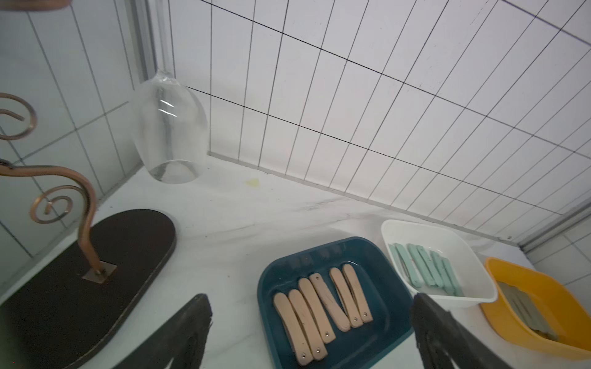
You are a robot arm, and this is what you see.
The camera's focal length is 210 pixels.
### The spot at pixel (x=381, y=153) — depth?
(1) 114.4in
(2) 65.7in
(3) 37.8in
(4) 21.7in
4

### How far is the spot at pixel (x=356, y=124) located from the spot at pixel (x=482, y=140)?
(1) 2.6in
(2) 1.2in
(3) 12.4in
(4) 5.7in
3

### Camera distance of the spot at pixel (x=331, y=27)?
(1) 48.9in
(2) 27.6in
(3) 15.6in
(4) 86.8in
3

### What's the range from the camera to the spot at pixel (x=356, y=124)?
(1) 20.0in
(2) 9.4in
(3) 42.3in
1

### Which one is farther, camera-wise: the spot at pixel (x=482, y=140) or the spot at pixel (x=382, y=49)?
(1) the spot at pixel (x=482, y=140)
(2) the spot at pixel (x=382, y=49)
1

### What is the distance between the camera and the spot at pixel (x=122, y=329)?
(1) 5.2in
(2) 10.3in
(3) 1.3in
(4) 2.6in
2

